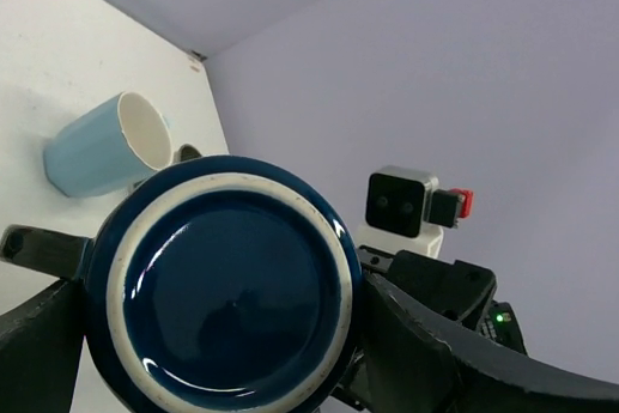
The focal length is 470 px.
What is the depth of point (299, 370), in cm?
12.7
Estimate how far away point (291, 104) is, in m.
0.918
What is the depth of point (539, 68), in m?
0.739
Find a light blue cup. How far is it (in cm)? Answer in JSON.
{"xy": [115, 145], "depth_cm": 41.8}
